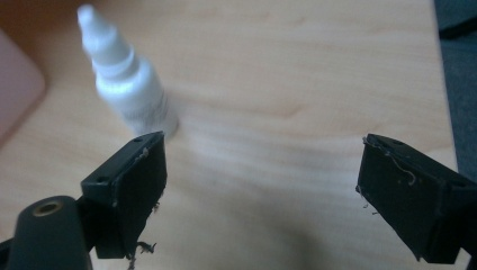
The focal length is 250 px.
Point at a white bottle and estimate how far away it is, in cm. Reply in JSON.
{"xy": [128, 83], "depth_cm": 11.8}
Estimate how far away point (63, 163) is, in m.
0.16
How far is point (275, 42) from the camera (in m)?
0.21
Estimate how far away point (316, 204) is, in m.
0.13
